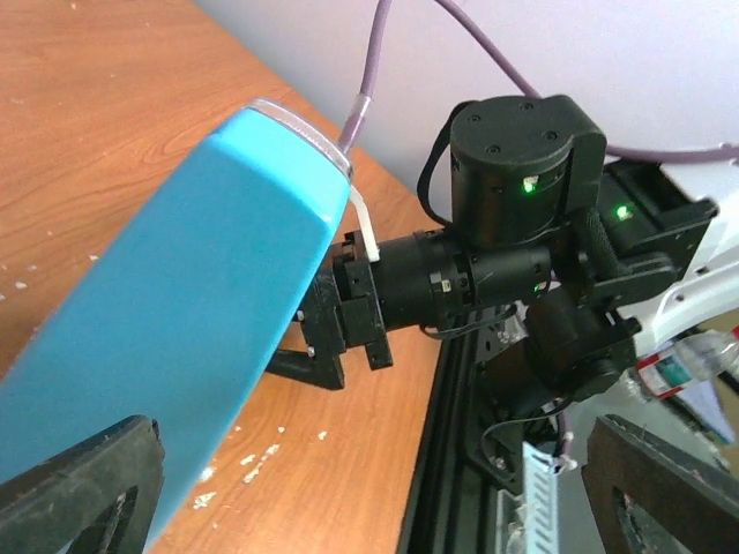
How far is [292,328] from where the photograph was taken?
0.35 metres

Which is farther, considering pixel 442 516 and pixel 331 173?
pixel 442 516

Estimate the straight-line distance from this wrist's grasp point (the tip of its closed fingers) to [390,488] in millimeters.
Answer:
254

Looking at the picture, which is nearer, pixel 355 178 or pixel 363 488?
pixel 363 488

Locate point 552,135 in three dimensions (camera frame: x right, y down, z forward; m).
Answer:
(0.088, -0.067, 0.211)

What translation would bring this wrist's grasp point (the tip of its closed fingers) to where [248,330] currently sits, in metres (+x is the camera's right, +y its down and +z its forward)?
(-0.033, -0.021, 0.026)

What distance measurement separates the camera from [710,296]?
0.35 metres

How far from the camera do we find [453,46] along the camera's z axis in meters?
0.59

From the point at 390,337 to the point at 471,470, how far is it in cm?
13.3

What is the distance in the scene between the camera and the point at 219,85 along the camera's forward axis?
51.2 cm

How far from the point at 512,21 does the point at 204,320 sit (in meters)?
0.59

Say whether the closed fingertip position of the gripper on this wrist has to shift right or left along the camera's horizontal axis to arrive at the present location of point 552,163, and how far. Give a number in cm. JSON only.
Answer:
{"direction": "right", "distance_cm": 8.3}

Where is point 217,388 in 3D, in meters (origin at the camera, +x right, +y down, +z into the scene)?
(-0.041, 0.030, 0.125)

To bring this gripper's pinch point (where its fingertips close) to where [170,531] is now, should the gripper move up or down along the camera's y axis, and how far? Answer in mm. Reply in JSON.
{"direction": "down", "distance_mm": 92}

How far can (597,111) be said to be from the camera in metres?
0.58

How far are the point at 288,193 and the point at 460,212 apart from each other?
15.0 cm

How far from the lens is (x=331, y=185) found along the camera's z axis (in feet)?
0.41

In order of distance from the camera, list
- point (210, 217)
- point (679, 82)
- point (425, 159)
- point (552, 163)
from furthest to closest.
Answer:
1. point (425, 159)
2. point (679, 82)
3. point (552, 163)
4. point (210, 217)

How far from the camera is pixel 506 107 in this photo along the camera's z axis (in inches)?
8.96

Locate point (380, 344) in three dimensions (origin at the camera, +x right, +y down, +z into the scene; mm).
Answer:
(8, 36, 246)

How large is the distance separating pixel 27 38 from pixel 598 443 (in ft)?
1.60

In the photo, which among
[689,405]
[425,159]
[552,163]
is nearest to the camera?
[552,163]

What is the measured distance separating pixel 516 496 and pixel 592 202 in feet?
0.89

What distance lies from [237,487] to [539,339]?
26.6 cm

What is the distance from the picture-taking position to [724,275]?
0.35 m

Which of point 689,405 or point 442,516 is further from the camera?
point 689,405

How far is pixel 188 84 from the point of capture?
474 mm
